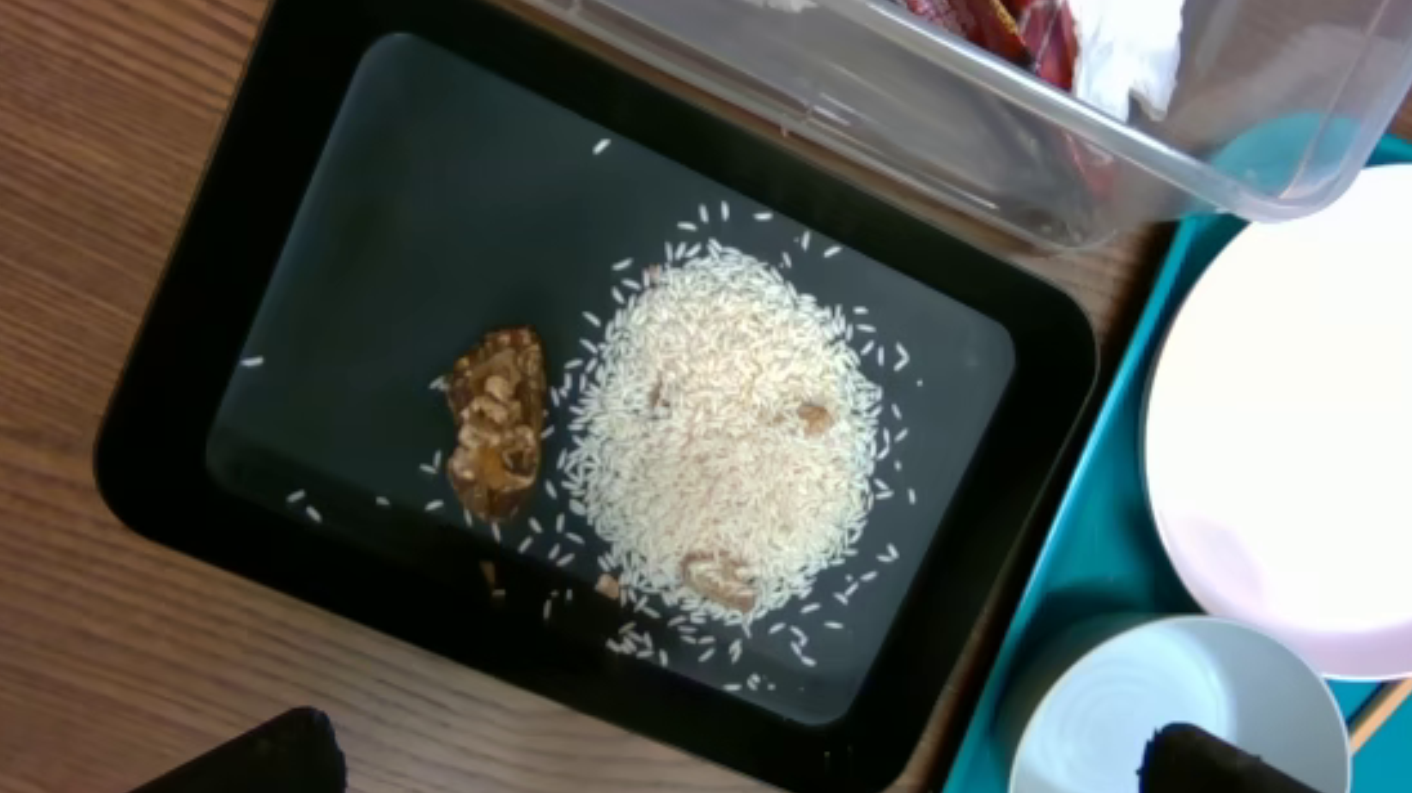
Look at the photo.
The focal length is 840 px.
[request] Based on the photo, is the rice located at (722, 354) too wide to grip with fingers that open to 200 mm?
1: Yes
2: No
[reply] 2
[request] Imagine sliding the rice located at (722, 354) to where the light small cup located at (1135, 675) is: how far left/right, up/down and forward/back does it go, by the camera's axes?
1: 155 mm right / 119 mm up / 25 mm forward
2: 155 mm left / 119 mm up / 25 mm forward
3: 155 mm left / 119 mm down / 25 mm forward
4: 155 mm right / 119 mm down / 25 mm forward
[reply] 4
